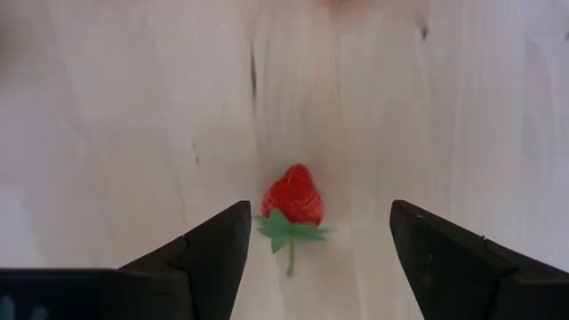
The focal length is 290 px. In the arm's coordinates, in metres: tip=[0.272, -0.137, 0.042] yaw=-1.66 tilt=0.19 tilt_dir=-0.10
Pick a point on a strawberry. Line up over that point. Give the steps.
Strawberry: at (291, 217)
Going straight down, the gripper lands at: (308, 192)
Gap right in the image ≈ -0.008 m
Gap up in the image ≈ -0.012 m
Image right, in the arm's axes = (cos(yaw), sin(yaw)) = (cos(-1.66), sin(-1.66)) = (-0.089, -0.996)
Image up, in the arm's axes = (-sin(yaw), cos(yaw)) = (0.996, -0.089)
Move = gap right · image right + gap up · image up = -0.008 · (-0.089, -0.996) + (-0.012) · (0.996, -0.089) = (-0.011, 0.009) m
Goal = tip + move = (0.272, -0.137) + (-0.011, 0.009) = (0.261, -0.128) m
Distance to move = √((-0.011)² + 0.009²) = 0.014 m
Lined up before the move (within 0.02 m)? 0.014 < 0.02, so yes
